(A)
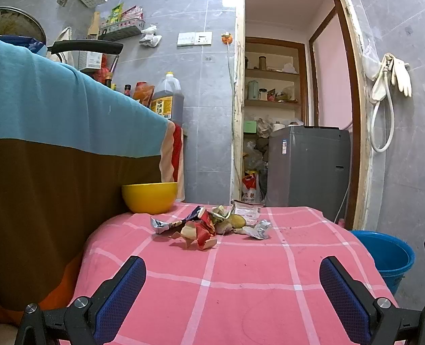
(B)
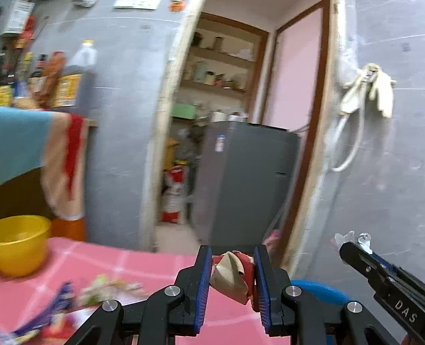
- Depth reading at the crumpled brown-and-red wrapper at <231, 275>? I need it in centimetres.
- 9.5 centimetres.
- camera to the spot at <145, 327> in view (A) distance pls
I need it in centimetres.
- 13.9 centimetres.
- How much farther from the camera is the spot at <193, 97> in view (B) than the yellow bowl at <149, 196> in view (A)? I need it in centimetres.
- 154.9 centimetres.
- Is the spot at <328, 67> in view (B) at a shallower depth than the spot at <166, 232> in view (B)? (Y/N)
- Y.
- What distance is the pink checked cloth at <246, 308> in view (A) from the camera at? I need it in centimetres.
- 16.7 centimetres.
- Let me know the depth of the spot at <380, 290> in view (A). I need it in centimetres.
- 16.7 centimetres.
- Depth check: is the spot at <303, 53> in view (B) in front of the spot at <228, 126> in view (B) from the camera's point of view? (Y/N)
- N.
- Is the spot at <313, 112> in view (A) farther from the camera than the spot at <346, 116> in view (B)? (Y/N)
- Y.
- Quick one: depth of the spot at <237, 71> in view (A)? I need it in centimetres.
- 91.4 centimetres.
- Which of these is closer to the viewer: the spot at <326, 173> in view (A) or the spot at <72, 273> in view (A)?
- The spot at <72, 273> in view (A).
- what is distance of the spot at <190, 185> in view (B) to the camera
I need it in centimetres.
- 175.1 centimetres.
